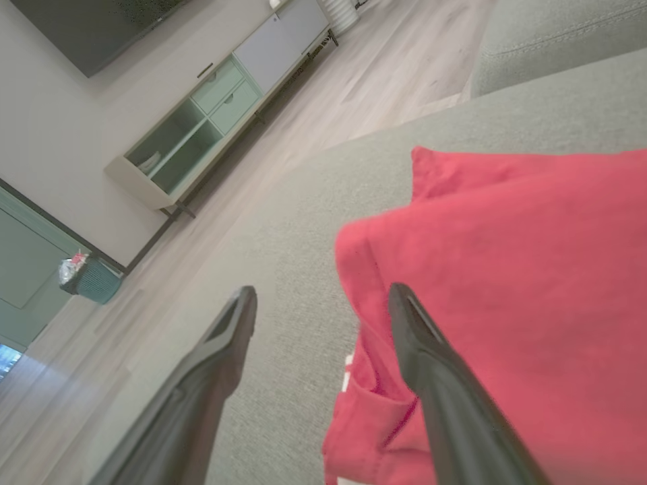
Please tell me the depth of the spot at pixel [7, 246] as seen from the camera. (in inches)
77.7 in
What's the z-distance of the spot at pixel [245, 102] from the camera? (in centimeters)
223.2 cm
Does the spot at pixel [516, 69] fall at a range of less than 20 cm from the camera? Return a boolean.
False
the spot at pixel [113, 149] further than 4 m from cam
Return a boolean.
False
